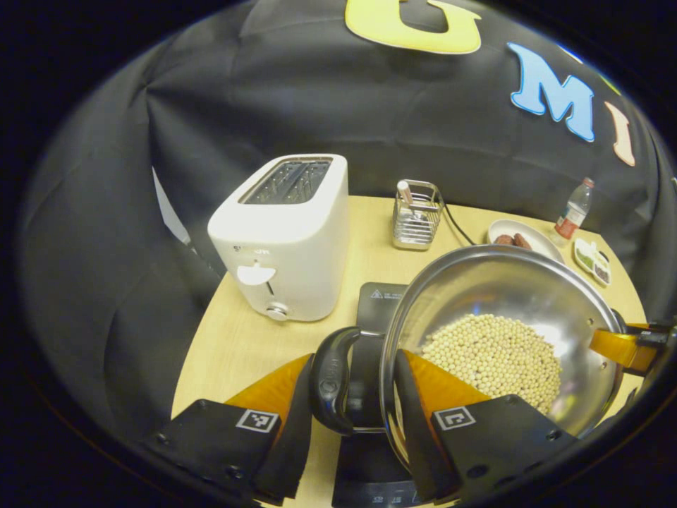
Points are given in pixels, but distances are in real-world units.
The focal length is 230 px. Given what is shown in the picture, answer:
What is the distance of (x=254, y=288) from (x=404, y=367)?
0.588 feet

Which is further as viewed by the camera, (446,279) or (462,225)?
(462,225)

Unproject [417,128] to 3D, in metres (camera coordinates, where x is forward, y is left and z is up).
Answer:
(0.384, -0.161, 0.303)

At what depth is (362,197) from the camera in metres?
0.535

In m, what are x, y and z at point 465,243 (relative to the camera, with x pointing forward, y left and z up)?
(0.408, -0.258, 0.024)

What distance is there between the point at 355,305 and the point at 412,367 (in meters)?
0.202

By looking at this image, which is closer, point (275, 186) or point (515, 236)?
point (275, 186)

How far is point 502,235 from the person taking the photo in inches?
15.65

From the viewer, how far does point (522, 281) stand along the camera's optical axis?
0.199 meters

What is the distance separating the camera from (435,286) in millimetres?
194

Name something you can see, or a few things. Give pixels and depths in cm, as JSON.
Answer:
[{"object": "black induction cooktop", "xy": [377, 300], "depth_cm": 26.1}, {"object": "toaster", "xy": [285, 236], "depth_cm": 18.2}]

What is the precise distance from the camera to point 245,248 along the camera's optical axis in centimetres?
18.9

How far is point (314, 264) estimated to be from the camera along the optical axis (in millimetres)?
210

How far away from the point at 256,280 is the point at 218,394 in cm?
19.4

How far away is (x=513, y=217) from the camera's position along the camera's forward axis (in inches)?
18.47

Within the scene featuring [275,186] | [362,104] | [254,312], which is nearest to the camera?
[275,186]

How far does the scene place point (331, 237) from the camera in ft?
0.756

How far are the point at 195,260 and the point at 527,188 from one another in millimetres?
954
